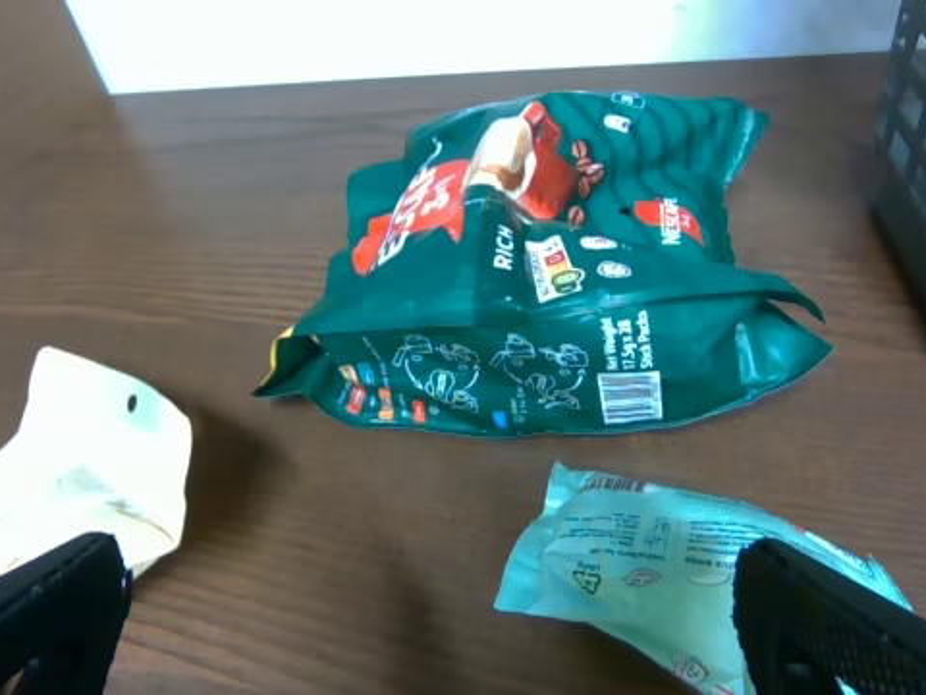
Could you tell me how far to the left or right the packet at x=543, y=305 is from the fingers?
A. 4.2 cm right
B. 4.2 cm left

A

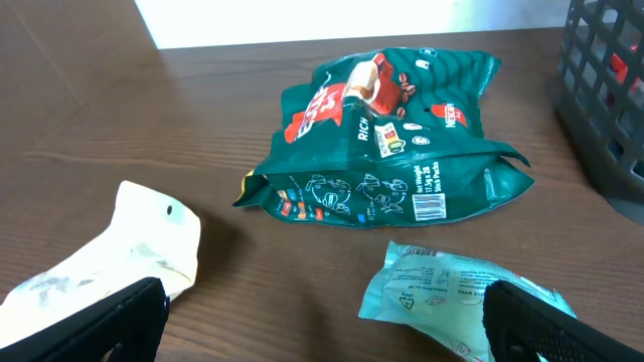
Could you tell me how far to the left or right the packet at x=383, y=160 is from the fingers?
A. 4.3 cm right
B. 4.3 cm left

A

